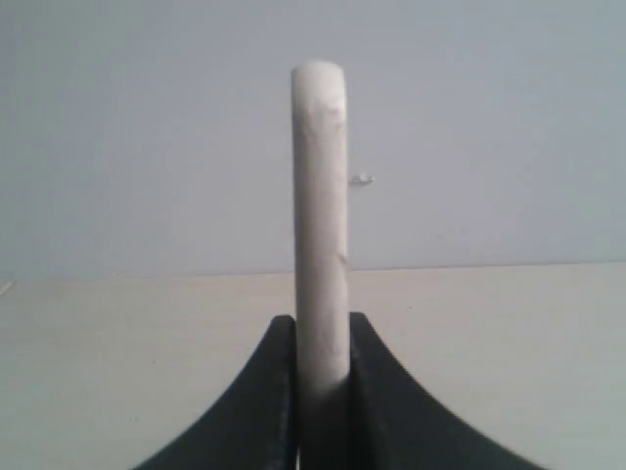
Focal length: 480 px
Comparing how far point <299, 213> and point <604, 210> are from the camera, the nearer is point <299, 213>.
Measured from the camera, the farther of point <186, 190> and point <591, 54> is point <186, 190>.
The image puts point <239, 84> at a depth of 51.2cm.
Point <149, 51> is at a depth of 50.7cm.
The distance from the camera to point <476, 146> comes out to 50.9cm.
